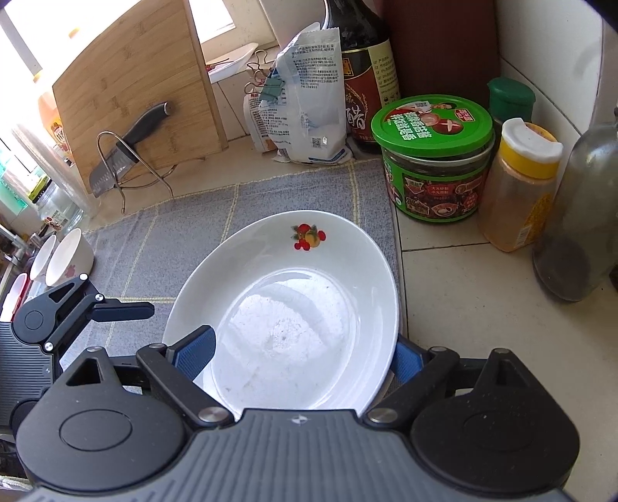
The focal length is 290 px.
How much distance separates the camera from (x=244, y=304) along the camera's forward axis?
0.189m

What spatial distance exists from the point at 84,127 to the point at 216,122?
28.5 centimetres

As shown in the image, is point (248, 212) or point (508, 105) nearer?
point (508, 105)

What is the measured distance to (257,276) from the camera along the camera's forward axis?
19.6 centimetres

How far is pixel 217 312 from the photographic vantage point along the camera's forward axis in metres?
0.187

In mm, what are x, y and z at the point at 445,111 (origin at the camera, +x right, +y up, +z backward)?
(120, 127, -191)

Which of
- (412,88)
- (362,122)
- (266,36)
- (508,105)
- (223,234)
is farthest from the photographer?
(266,36)

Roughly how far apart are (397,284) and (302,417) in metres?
0.174

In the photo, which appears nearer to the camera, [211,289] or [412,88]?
[211,289]

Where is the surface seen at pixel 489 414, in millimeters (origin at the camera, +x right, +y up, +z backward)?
(45, -35, -50)

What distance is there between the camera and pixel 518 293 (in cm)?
17.4

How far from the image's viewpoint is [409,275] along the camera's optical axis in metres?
0.216

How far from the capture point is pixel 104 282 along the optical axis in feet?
1.160

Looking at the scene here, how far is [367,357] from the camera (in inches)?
5.04

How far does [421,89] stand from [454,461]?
29.8 cm

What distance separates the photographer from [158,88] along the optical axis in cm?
28.0

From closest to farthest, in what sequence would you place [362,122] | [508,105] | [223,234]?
[508,105]
[362,122]
[223,234]

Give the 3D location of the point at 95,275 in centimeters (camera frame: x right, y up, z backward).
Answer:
(-32.3, -1.6, -37.4)

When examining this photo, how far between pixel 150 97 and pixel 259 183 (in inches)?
7.61

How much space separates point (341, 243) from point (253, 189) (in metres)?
0.200

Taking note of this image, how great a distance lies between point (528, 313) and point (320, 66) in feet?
0.898

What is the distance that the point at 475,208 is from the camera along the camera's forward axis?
8.49 inches

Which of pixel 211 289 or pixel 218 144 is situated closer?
pixel 211 289
